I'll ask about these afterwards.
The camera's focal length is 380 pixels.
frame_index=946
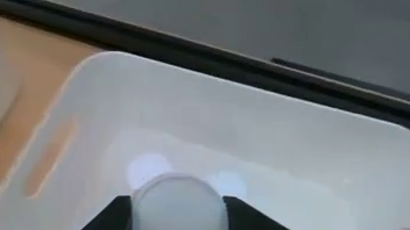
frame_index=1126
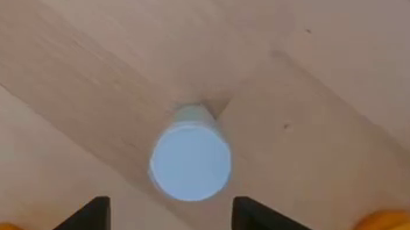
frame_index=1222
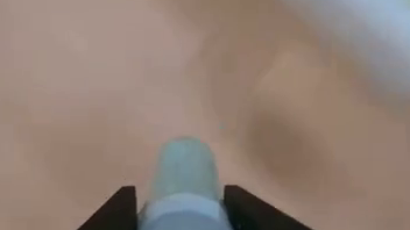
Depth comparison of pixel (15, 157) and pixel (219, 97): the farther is pixel (219, 97).
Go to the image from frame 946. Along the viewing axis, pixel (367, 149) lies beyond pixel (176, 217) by 128 millimeters.
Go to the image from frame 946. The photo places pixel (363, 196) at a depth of 254 millimeters.
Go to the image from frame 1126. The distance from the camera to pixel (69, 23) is 172 millimeters.
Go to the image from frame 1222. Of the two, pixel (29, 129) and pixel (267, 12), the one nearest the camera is pixel (29, 129).
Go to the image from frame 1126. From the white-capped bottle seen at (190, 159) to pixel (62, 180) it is 98 millimeters.
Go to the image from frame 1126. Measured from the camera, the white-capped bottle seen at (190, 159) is 117 millimeters away.
